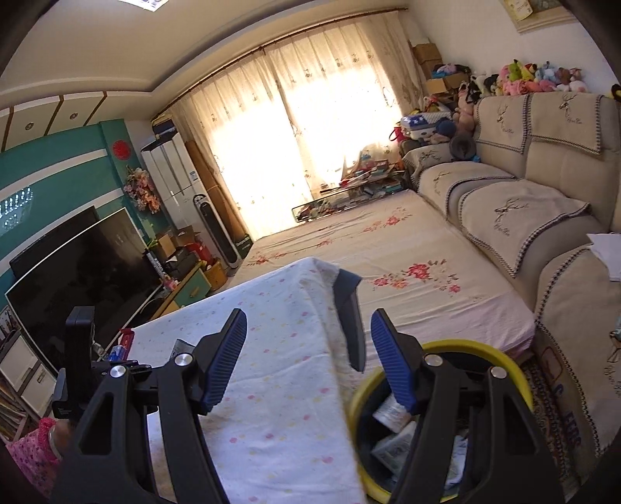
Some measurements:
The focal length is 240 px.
how far away is pixel (375,172) from pixel (420,199)
Answer in centimeters.
66
how far away is pixel (391,348) from pixel (337,244)
Answer in centimeters.
176
how far away is pixel (220,147) from pixel (225,115)
Answer in centimeters.
42
